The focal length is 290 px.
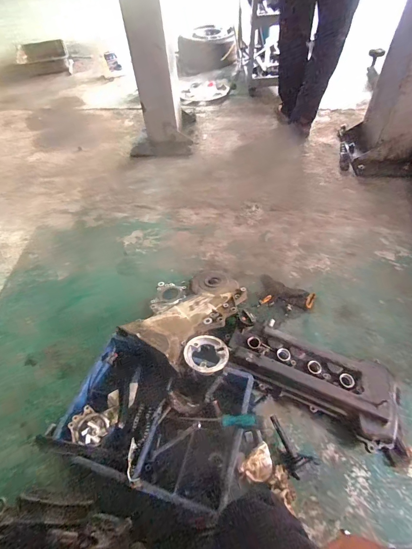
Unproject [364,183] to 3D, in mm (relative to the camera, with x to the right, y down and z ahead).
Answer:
(774, -446, 1419)

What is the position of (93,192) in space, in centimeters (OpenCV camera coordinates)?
(-59.3, -43.5, 153.9)

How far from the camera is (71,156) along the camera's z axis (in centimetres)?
169.1

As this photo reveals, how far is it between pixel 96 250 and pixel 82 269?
0.375 feet

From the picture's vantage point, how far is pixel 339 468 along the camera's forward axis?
73.5cm

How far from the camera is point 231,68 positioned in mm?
2160

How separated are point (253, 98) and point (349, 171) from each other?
2.875ft

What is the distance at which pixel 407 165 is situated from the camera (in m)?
1.294

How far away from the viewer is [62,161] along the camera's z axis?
5.482ft

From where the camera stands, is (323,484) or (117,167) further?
(117,167)

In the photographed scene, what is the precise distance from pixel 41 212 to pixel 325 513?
1.522 m

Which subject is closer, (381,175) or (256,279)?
(256,279)

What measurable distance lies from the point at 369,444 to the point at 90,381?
74.4 cm

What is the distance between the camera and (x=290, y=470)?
0.731 m

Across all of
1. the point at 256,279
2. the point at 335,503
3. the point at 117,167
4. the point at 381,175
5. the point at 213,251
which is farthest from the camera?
the point at 117,167

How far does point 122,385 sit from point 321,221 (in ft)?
3.432

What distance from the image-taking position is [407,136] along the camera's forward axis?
51.17 inches

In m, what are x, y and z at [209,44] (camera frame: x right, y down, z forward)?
(0.026, -1.735, 2.193)

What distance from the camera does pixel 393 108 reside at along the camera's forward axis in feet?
4.160

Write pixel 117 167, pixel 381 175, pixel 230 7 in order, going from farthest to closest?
pixel 230 7
pixel 117 167
pixel 381 175

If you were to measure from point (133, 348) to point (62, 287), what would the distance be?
481 mm

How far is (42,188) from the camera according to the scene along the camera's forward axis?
61.06 inches
